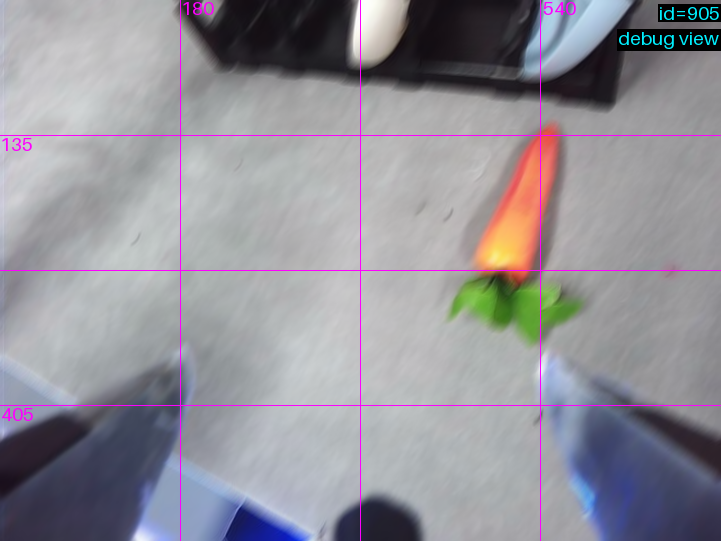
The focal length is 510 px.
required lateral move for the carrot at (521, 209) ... right
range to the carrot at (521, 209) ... 362 millimeters
